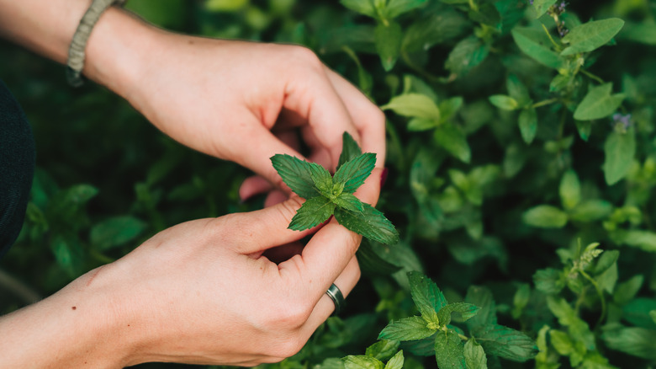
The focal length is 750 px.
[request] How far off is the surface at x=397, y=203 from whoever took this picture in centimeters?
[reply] 52.7cm
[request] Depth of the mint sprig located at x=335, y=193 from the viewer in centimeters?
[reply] 40.9cm
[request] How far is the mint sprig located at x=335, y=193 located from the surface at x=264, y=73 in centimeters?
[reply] 10.0cm
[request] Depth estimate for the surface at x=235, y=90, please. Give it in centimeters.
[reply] 46.1cm
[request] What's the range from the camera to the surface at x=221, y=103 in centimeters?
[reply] 46.1cm
